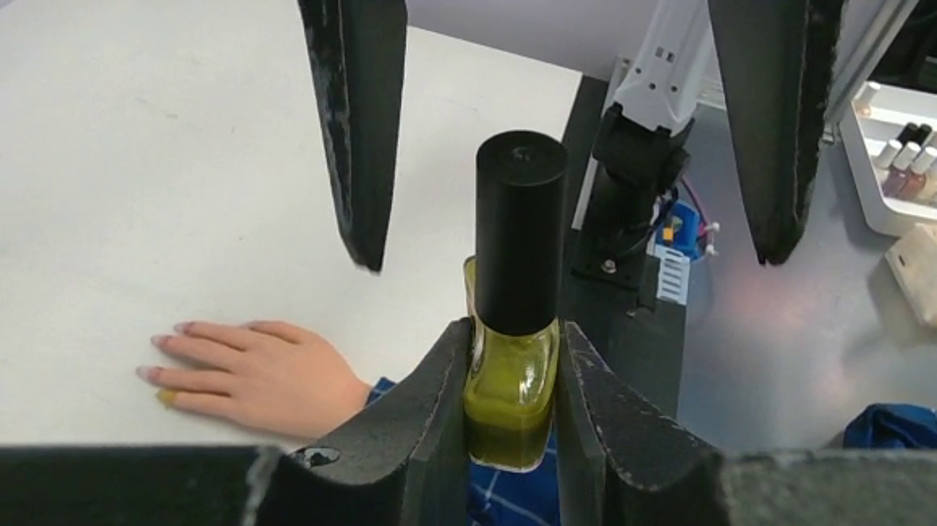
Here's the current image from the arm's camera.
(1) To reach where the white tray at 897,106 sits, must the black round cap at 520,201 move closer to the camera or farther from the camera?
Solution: farther
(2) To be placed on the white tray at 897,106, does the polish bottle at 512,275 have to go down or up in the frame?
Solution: up
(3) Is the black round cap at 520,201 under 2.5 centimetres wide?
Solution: yes
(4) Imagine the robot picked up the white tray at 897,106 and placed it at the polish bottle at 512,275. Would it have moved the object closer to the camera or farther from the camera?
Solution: closer
